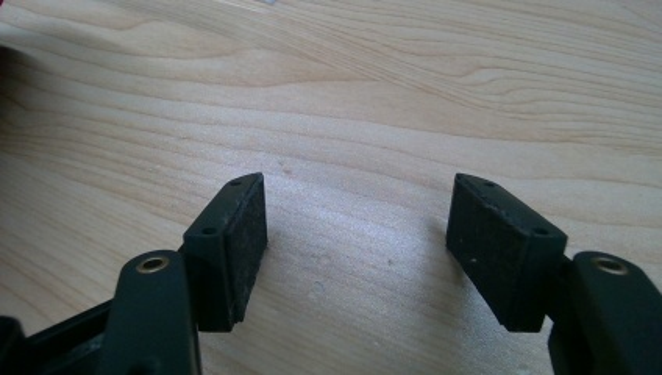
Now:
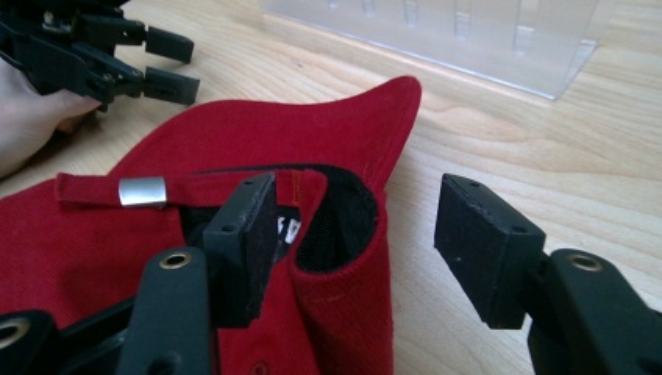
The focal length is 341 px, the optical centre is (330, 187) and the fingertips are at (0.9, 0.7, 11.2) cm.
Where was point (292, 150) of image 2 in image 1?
out of view
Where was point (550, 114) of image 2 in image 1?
[265, 20]
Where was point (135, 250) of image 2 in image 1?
out of view
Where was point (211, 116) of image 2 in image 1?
out of view
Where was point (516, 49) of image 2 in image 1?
out of view
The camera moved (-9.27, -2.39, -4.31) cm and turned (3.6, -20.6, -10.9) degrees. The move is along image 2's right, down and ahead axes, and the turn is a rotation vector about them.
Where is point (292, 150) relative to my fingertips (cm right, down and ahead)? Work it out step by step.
Match in image 1: out of view, so can't triangulate
Estimated depth ~ 22.1 cm
Right of the camera = (x - centre x) * depth / focal length = (292 - 330) * 22.1 / 341 = -2.5 cm
Down from the camera = (y - centre y) * depth / focal length = (150 - 187) * 22.1 / 341 = -2.4 cm
From the fingertips = (right, down, depth) - fingertips = (-2.5, -2.4, 22.1) - (0.9, 0.7, 11.2) = (-3.4, -3.1, 10.9) cm
Between the fingers? no
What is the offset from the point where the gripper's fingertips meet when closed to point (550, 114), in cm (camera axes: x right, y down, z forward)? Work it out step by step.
Match in image 1: (265, 20)
Lens distortion: small
With the camera's turn undone = (265, 20) rotated by (-3.6, 20.6, 10.9) degrees = (419, 47)
Shift in x = 419 - 550 = -131 px
Pixels from centre = 419 - 330 = 89 px
Depth = (focal length * move right - pixels from centre * move ahead) / shift = (341 * (-9.27) - 89 * (-4.31)) / (-131) = (-3161.07 - (-383.59)) / (-131) = -2777.48 / (-131) = 21.2 cm
Right of the camera = (x - centre x) * depth / focal length = (550 - 330) * 21.2 / 341 = 13.7 cm
Down from the camera = (y - centre y) * depth / focal length = (114 - 187) * 21.2 / 341 = -4.5 cm
From the fingertips = (right, down, depth) - fingertips = (13.7, -4.5, 21.2) - (0.9, 0.7, 11.2) = (12.8, -5.2, 10.0) cm
Between the fingers? no
